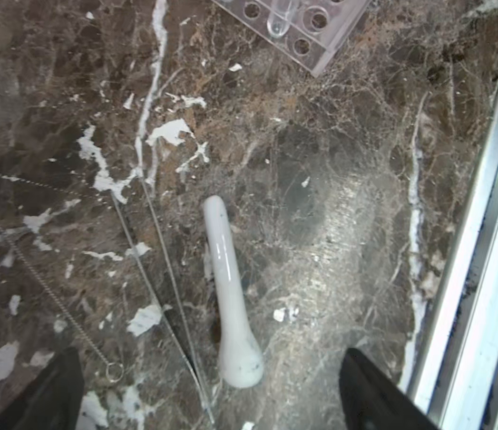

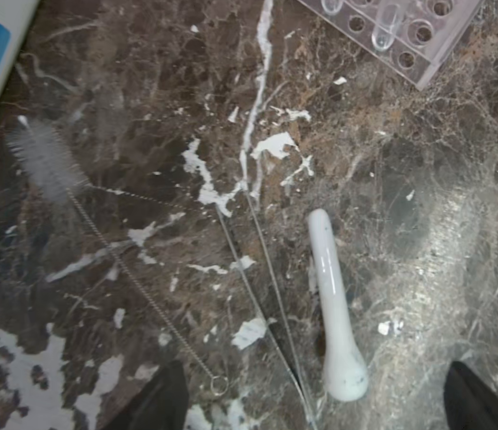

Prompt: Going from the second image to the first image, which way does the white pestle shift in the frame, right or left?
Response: left

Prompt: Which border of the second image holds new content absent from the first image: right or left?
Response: left

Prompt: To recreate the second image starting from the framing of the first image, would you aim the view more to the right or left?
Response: left

